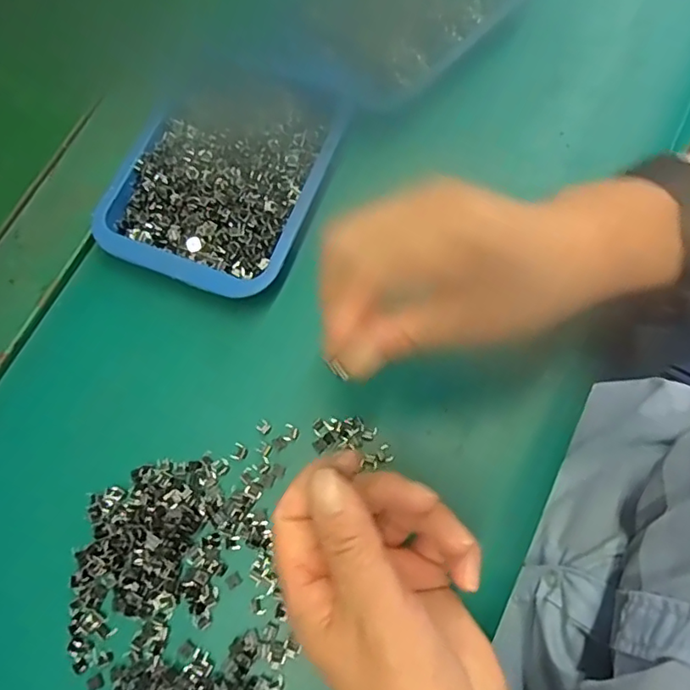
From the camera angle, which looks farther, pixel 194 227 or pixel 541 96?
pixel 541 96

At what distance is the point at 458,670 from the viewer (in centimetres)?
20.4

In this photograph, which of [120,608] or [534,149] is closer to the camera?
[120,608]

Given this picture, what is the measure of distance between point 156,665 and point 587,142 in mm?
380

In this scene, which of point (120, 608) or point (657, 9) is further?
point (657, 9)

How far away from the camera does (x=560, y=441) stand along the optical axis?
299mm

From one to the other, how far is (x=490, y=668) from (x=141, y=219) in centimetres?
29.0

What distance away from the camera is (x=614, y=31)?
0.38 metres

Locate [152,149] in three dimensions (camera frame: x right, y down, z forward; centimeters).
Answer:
(-11.8, -12.0, 34.6)

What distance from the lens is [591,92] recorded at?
0.36 meters

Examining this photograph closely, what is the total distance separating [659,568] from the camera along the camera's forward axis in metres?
0.28

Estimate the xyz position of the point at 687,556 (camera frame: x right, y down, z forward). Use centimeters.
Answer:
(15.9, 9.8, 26.0)

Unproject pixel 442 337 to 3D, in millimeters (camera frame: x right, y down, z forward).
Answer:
(39, -3, 226)

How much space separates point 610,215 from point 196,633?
10.86 inches

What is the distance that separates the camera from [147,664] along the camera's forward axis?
27.4 cm

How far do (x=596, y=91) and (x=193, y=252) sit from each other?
0.27 meters

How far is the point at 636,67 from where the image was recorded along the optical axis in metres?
0.37

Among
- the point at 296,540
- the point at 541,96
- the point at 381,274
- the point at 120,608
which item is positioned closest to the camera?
the point at 381,274

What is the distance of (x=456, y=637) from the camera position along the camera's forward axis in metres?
0.23

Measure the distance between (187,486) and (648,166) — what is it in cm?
27.5

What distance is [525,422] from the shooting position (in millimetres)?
305

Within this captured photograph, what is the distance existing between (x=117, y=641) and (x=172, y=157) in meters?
0.27

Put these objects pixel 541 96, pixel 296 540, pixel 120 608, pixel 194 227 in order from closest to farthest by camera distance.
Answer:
pixel 296 540 < pixel 120 608 < pixel 194 227 < pixel 541 96
